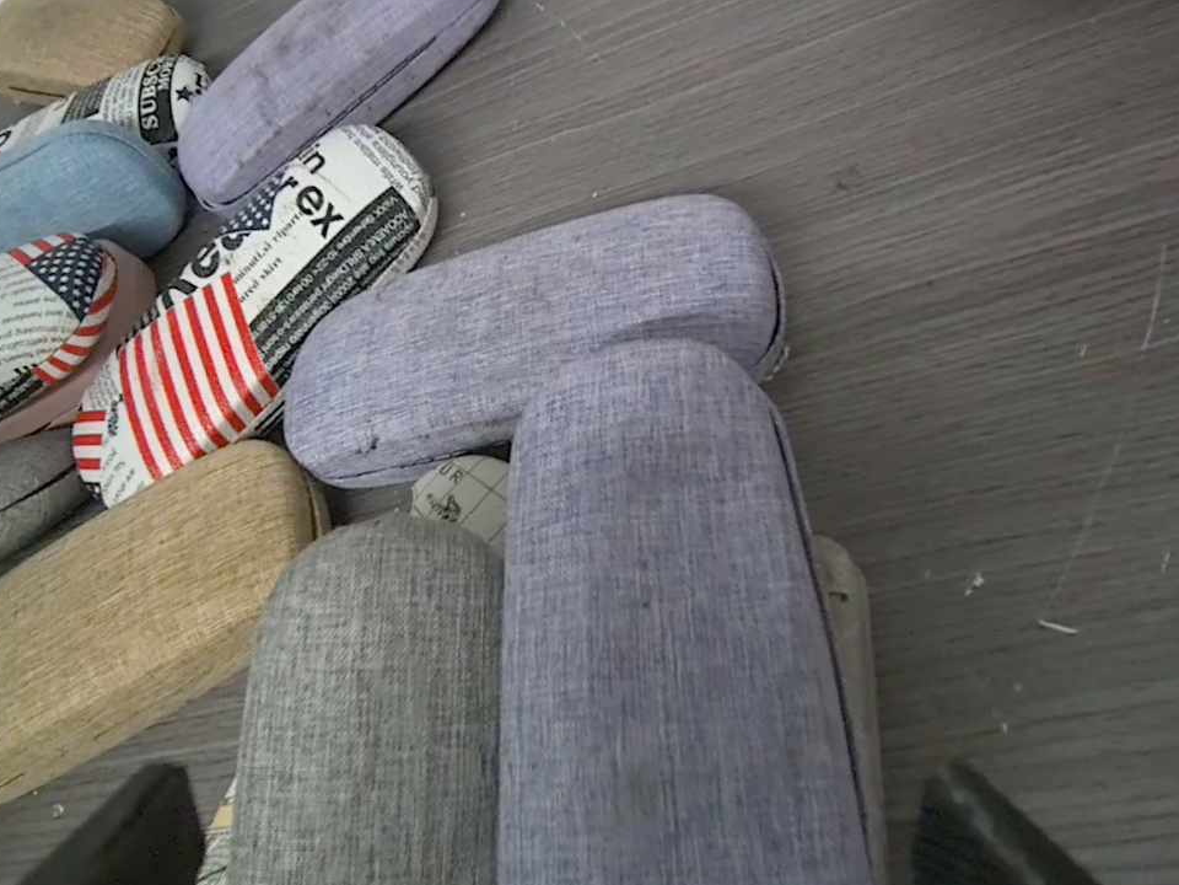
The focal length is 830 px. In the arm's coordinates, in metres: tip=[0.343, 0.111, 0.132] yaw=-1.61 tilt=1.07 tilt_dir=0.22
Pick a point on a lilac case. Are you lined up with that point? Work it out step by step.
Lilac case: at (656, 671)
Spot straight below the gripper: (706, 823)
Gap right in the picture ≈ -0.008 m
Gap up in the picture ≈ 0.023 m
Picture right, in the arm's axes = (cos(yaw), sin(yaw)) = (cos(-1.61), sin(-1.61)) = (-0.039, -0.999)
Picture up, in the arm's axes = (-sin(yaw), cos(yaw)) = (0.999, -0.039)
Move = gap right · picture right + gap up · picture up = -0.008 · (-0.039, -0.999) + 0.023 · (0.999, -0.039) = (0.023, 0.007) m
Target = tip + move = (0.343, 0.111) + (0.023, 0.007) = (0.366, 0.118) m
Distance to move = √(0.023² + 0.007²) = 0.024 m
Lined up (within 0.02 m)? 0.024 ≥ 0.02, so no
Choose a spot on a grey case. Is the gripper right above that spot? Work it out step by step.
Grey case: at (376, 734)
Spot straight below the gripper: (706, 823)
Gap right in the picture ≈ -0.065 m
Gap up in the picture ≈ 0.014 m
Picture right, in the arm's axes = (cos(yaw), sin(yaw)) = (cos(-1.61), sin(-1.61)) = (-0.039, -0.999)
Picture up, in the arm's axes = (-sin(yaw), cos(yaw)) = (0.999, -0.039)
Move = gap right · picture right + gap up · picture up = -0.065 · (-0.039, -0.999) + 0.014 · (0.999, -0.039) = (0.017, 0.064) m
Target = tip + move = (0.343, 0.111) + (0.017, 0.064) = (0.360, 0.175) m
Distance to move = √(0.017² + 0.064²) = 0.066 m
Lined up (within 0.02 m)? 0.066 ≥ 0.02, so no
